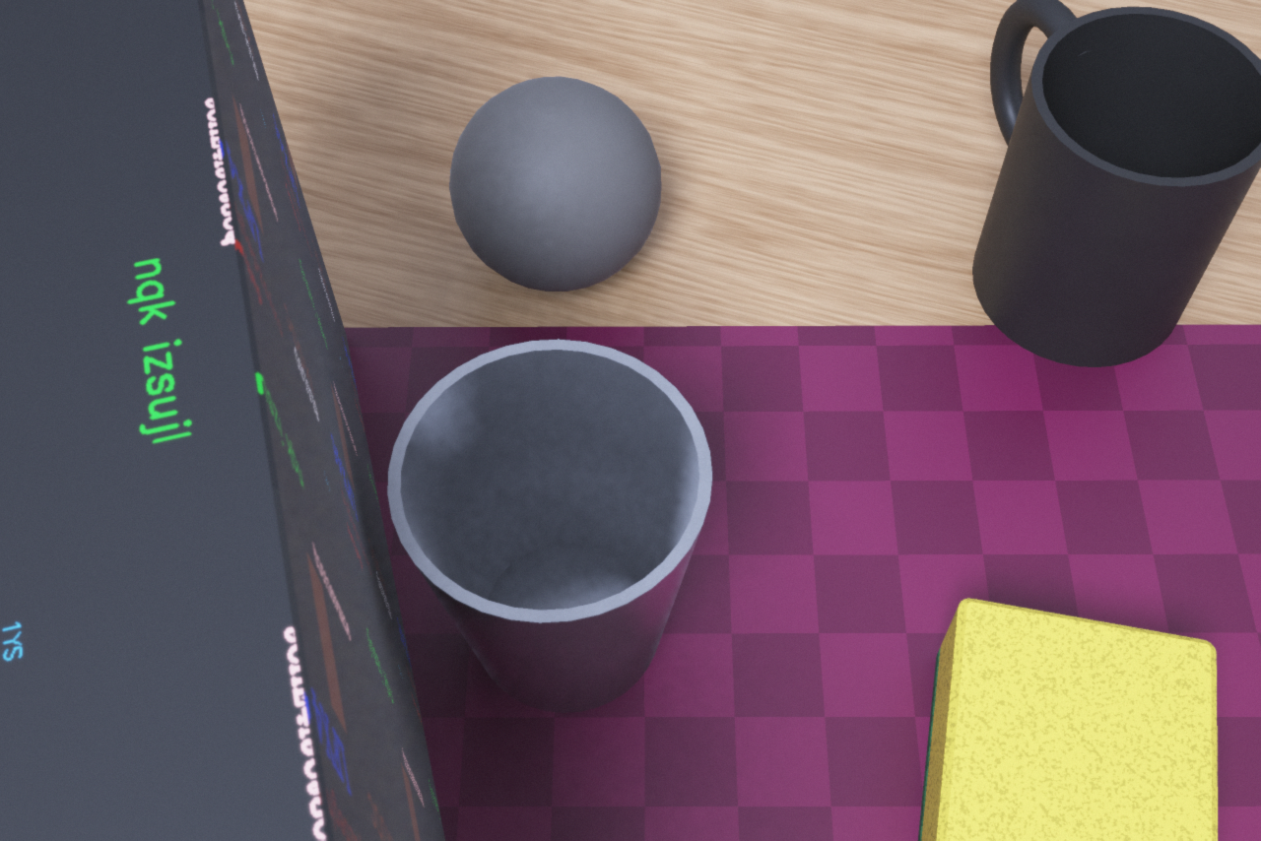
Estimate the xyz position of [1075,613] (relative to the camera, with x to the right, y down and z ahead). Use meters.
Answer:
(0.127, 0.055, 0.412)

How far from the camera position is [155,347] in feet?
0.686

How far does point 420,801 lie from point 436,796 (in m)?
0.065

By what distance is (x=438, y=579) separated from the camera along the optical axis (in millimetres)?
324

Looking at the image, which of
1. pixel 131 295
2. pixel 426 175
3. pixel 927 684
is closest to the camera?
pixel 131 295

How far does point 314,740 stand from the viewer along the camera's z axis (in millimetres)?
178

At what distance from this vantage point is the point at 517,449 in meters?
0.383

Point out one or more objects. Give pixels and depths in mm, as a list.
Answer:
- mug (1095, 223): 402 mm

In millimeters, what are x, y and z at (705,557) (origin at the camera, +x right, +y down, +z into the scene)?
(22, 40, 422)

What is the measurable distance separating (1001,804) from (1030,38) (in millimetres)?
305

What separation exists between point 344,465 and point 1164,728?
209 millimetres

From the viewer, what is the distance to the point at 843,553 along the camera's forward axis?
0.423 metres

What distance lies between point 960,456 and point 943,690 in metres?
0.088

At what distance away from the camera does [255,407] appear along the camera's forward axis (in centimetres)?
20.4

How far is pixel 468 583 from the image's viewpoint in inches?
15.50

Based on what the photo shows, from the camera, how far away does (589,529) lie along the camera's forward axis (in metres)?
0.414

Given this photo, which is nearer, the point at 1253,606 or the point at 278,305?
the point at 278,305
